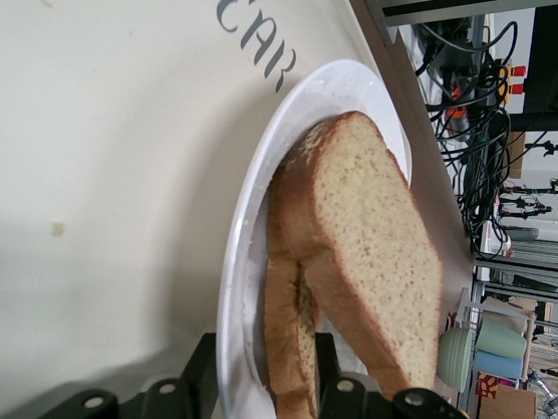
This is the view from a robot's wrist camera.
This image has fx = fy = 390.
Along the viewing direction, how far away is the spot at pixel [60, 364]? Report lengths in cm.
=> 11.0 centimetres.
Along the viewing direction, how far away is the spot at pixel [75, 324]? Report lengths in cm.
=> 11.2 centimetres.
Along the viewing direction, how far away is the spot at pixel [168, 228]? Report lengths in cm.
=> 13.8 centimetres.
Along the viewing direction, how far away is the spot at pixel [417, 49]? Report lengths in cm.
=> 43.0 centimetres.
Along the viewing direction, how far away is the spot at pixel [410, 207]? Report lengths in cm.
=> 22.4 centimetres.
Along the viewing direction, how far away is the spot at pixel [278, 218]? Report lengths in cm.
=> 16.7 centimetres.
